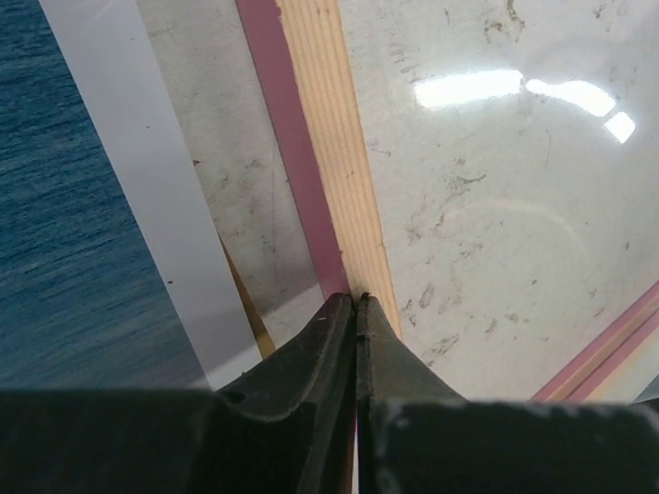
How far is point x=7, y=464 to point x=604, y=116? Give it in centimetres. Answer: 25.4 cm
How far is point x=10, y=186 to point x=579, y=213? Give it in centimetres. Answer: 23.4 cm
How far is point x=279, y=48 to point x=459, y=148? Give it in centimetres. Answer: 8.5 cm
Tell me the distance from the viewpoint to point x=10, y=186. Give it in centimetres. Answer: 10.4 cm
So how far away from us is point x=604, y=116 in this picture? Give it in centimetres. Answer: 22.2 cm
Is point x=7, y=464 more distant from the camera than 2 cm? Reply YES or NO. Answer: YES
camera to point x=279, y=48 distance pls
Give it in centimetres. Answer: 11.6 cm
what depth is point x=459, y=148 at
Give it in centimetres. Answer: 17.7 cm
